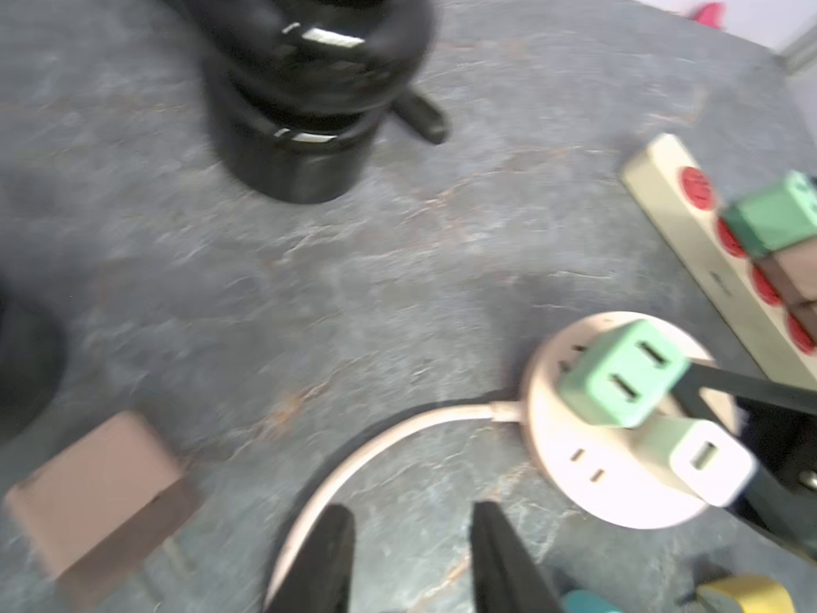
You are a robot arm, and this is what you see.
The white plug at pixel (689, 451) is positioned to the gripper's right.
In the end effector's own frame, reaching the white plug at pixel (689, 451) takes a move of 116 mm to the right, 33 mm down and 53 mm forward.
